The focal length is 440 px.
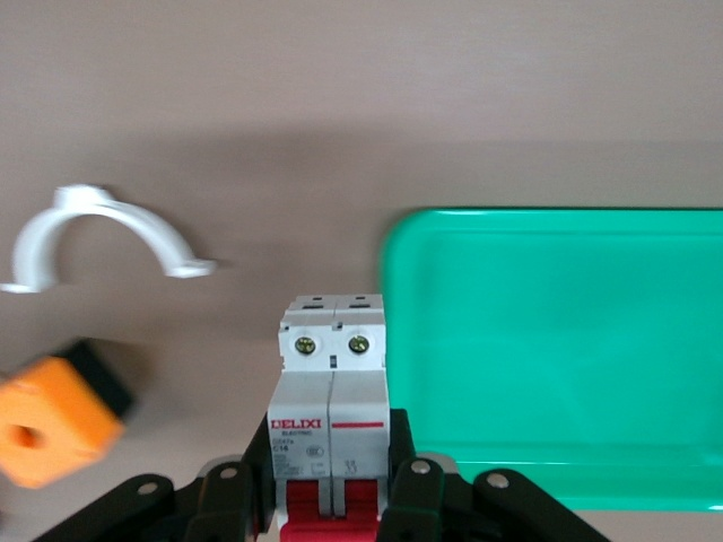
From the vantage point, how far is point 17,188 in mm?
318

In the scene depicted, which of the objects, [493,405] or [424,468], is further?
[493,405]

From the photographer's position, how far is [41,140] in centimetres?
30.5

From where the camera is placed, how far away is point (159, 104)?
0.29m

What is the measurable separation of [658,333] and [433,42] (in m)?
0.28

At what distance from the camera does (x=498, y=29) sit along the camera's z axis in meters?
0.27

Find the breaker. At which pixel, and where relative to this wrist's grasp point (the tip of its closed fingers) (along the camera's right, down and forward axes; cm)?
(330, 434), offset (0.1, -1.1, -3.2)

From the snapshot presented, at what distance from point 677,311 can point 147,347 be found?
427 millimetres

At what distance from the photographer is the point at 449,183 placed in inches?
12.16

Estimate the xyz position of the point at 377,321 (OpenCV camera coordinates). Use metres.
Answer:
(0.005, 0.017, 0.155)

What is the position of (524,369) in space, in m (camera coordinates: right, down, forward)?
(0.132, 0.080, 0.360)

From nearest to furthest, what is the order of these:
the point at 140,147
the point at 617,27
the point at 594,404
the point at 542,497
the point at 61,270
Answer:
the point at 542,497
the point at 617,27
the point at 140,147
the point at 61,270
the point at 594,404

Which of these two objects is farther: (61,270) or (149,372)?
(149,372)

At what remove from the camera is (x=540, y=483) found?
0.38 metres

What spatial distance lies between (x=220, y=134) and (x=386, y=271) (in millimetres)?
152

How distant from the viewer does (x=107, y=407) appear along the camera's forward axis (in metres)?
0.35

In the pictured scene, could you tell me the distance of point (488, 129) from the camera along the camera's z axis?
29.5cm

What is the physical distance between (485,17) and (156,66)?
0.21 metres
